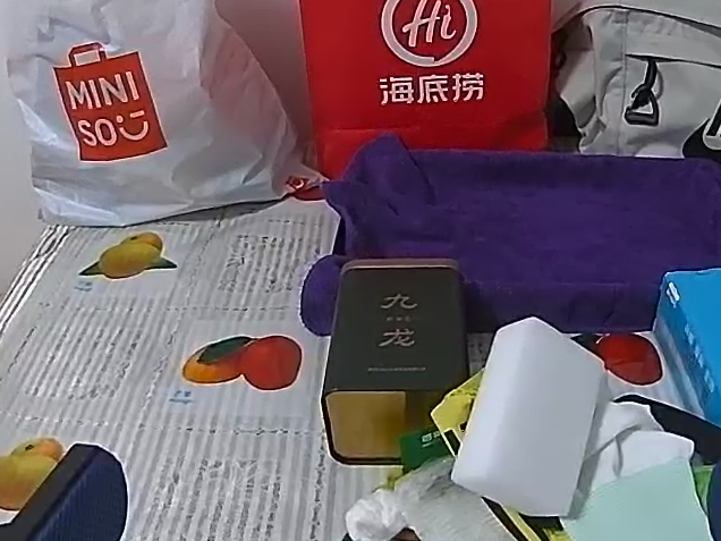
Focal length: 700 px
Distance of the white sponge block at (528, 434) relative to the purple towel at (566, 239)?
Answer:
approx. 0.306 m
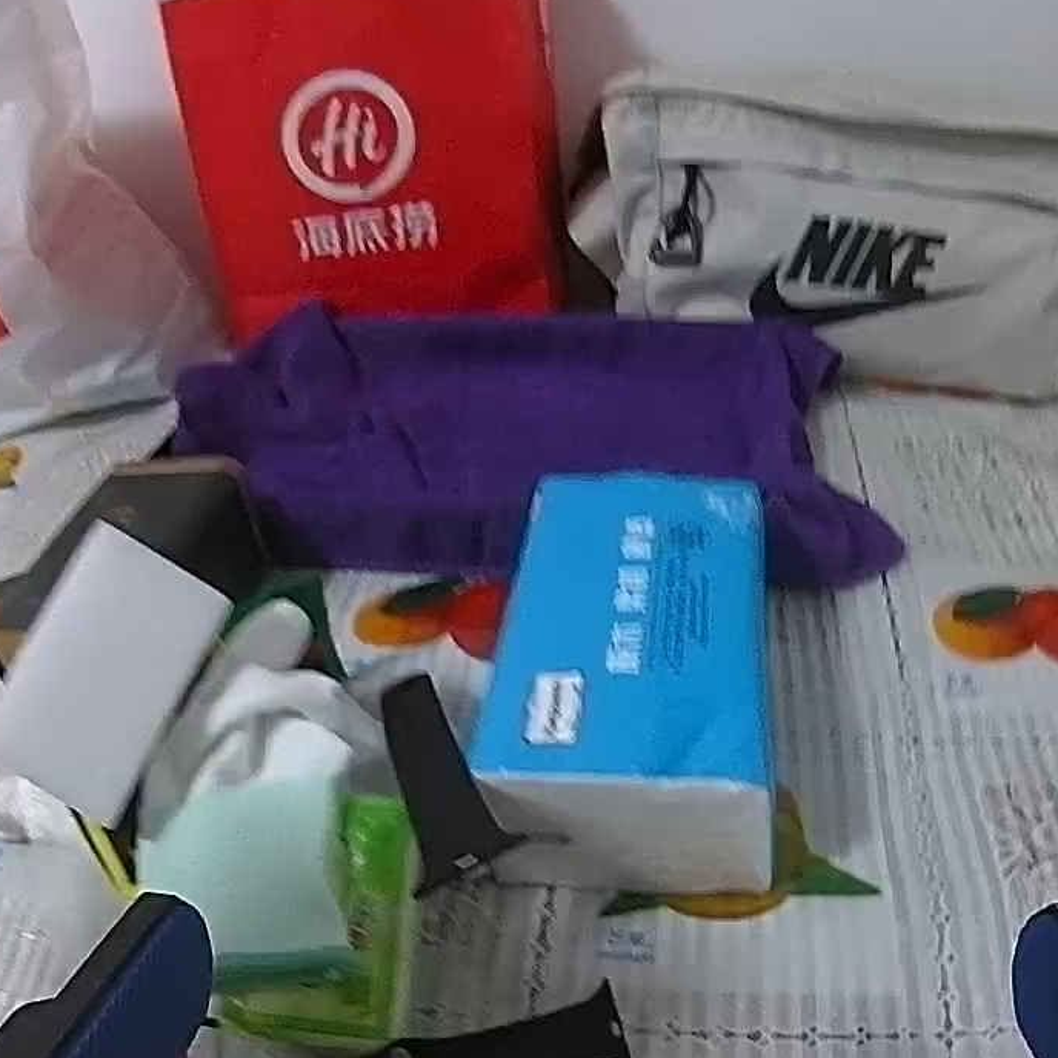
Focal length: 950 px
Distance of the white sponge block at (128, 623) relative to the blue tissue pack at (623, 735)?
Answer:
approx. 0.153 m
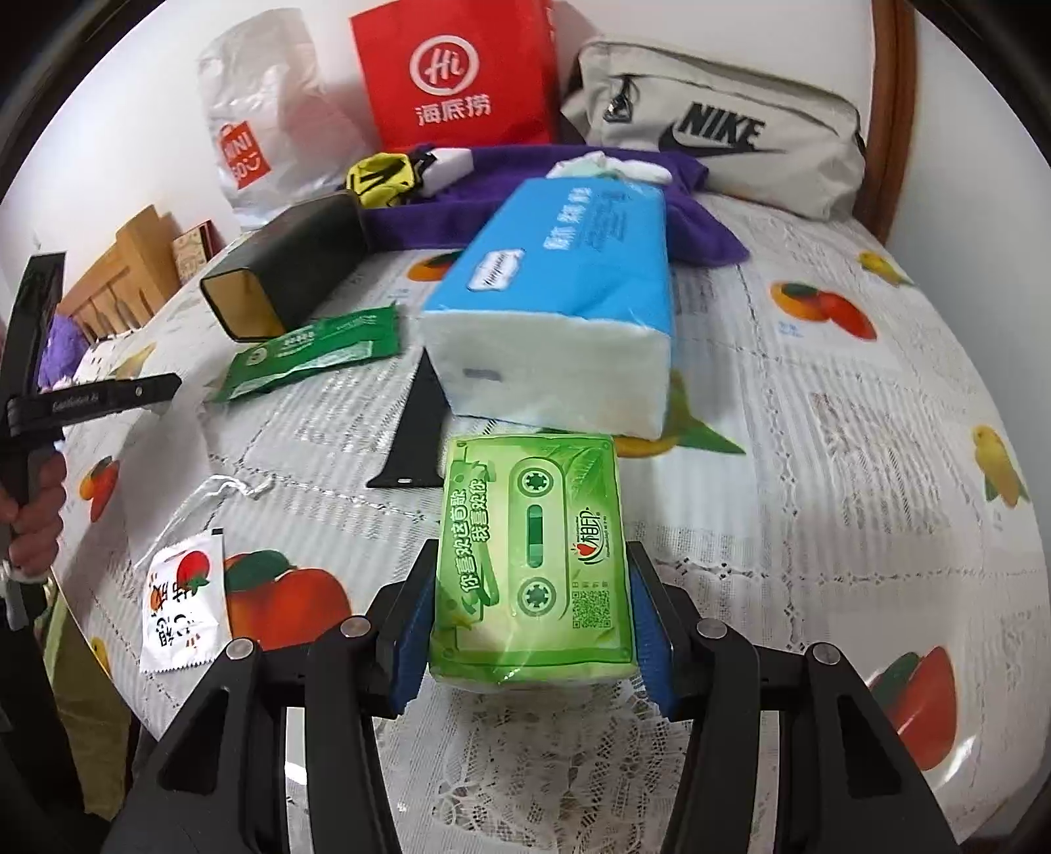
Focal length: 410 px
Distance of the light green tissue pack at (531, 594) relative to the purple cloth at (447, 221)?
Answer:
approx. 0.268 m
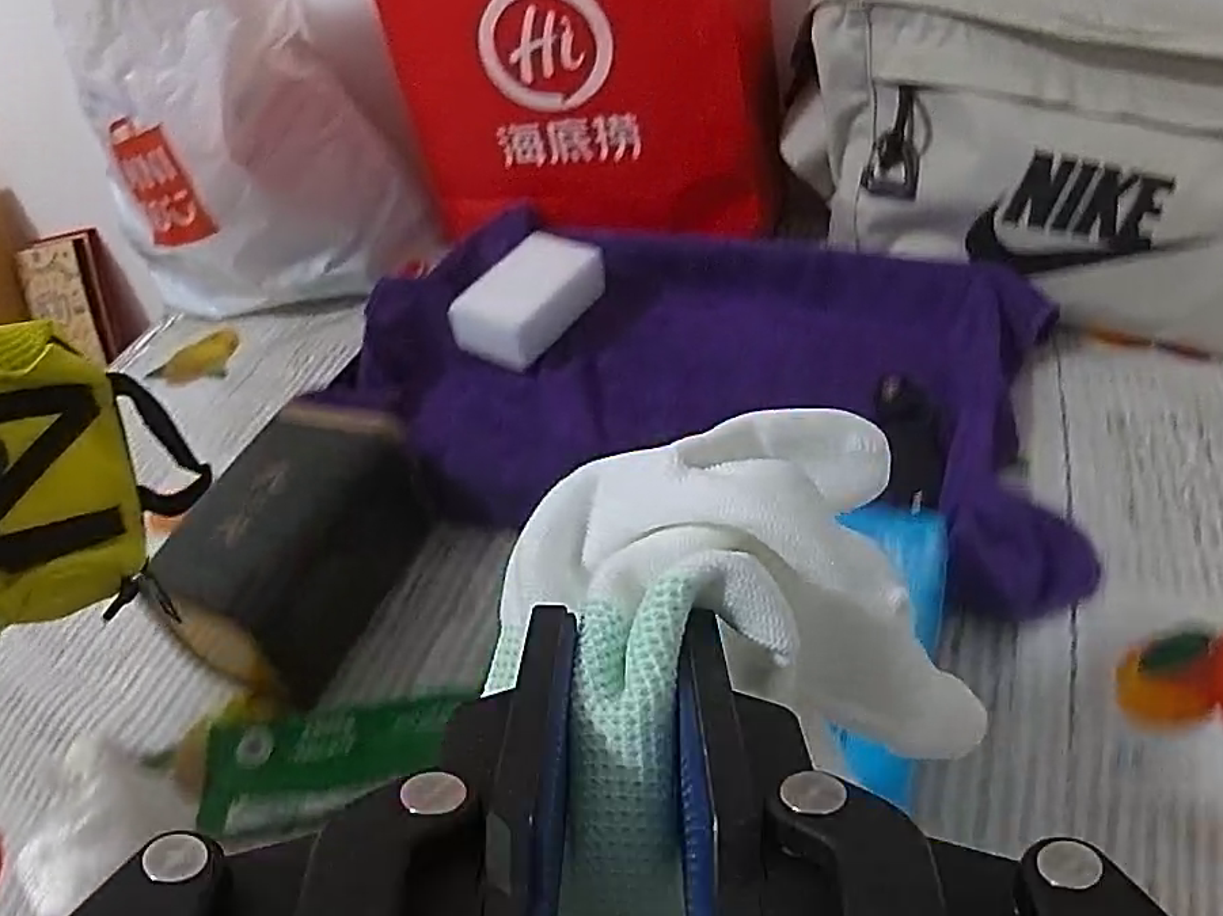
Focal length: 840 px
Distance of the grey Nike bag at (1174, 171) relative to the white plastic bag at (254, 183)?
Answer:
approx. 0.545 m
